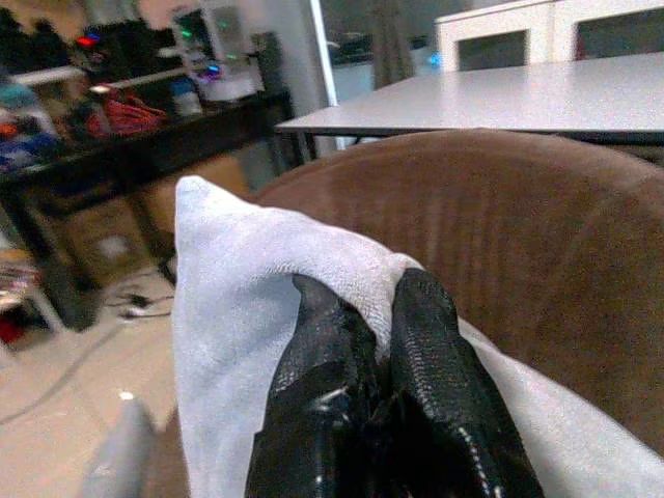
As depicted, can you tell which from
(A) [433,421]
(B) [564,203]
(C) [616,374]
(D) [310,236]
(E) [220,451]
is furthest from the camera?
(B) [564,203]

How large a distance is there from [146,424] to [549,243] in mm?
766

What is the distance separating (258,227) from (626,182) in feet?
1.770

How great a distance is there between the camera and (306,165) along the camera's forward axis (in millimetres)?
840

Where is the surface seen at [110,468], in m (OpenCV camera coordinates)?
(-0.359, 0.362, 0.686)

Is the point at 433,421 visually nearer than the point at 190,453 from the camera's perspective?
Yes

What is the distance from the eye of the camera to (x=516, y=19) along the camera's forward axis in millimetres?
1201

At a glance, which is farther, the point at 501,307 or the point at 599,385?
the point at 501,307

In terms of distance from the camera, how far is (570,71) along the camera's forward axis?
1.022 m

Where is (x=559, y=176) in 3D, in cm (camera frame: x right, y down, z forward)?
(30.1, -9.1, 55.5)

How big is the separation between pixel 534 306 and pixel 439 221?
0.617 ft

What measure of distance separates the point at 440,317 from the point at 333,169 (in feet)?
2.417

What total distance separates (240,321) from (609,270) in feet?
1.595

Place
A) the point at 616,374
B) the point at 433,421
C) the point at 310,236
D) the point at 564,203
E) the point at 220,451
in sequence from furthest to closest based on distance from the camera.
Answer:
the point at 564,203 → the point at 616,374 → the point at 220,451 → the point at 310,236 → the point at 433,421

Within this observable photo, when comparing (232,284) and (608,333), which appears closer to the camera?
(232,284)

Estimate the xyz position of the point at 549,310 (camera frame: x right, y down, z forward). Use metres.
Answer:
(0.277, 0.083, 0.536)

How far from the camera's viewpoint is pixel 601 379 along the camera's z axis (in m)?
0.445

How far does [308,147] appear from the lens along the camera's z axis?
1.165m

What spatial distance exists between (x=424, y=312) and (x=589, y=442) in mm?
57

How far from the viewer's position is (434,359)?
0.064 meters

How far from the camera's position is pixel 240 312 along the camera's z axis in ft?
0.372

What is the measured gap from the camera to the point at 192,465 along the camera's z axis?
0.129 metres

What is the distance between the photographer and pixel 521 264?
57.0cm
